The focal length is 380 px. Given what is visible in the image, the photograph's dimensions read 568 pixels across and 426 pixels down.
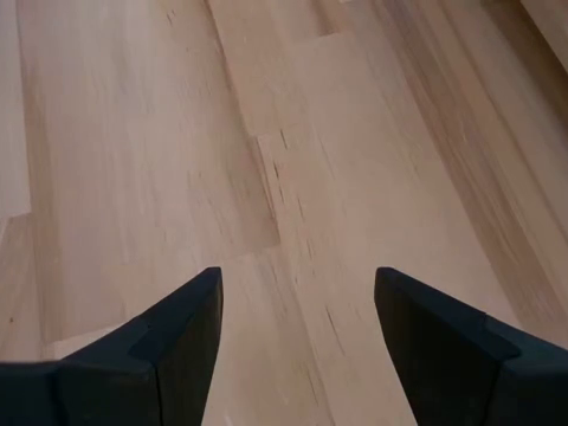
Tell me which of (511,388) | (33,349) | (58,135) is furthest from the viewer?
(58,135)

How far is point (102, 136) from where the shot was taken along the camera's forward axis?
0.791ft

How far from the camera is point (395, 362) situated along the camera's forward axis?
3.72 inches

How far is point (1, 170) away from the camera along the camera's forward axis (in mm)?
230

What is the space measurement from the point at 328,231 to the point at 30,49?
0.801ft

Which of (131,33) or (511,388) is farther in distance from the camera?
(131,33)

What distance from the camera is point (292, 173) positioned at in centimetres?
23.9

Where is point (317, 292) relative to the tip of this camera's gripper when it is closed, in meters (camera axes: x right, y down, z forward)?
(0.013, 0.025, 0.106)

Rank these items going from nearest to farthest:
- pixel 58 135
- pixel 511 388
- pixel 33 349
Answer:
pixel 511 388 → pixel 33 349 → pixel 58 135

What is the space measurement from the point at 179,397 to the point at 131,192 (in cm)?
18.4

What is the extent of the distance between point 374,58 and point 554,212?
0.151 meters

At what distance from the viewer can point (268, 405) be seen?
19.6 cm

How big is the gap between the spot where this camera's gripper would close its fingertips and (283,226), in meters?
0.119

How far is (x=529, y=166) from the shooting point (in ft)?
0.817

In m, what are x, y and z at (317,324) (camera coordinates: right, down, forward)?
(0.018, 0.061, 0.210)

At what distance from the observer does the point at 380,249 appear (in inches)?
8.89

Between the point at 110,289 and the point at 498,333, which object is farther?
the point at 110,289

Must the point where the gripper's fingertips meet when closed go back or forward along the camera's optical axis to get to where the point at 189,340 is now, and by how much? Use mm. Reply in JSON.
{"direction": "back", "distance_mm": 38}

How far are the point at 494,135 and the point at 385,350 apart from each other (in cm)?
15.7

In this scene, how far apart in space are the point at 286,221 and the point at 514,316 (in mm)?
138

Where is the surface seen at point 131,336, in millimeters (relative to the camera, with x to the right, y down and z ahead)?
(-26, 21, 64)

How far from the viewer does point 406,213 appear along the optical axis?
23.4cm

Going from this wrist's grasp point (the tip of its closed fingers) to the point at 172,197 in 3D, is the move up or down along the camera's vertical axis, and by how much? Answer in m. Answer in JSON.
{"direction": "up", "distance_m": 0.029}

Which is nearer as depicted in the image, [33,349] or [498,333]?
[498,333]

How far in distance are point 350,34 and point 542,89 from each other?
0.136 metres

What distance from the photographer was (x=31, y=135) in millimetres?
239

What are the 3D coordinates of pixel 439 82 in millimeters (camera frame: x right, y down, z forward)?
(106, -89, 266)
